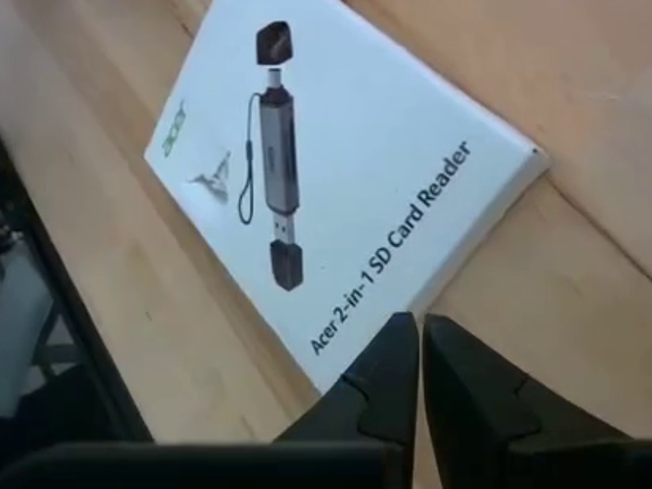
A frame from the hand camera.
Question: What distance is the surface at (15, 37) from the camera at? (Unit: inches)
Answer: 11.9

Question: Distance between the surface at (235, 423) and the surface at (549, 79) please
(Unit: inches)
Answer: 6.0

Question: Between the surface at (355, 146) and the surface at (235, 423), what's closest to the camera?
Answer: surface at (355, 146)

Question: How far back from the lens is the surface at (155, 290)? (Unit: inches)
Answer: 8.7

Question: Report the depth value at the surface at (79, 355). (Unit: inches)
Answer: 10.2

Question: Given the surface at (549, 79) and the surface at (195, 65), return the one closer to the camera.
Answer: surface at (549, 79)

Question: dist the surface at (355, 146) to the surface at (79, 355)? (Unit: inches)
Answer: 7.6

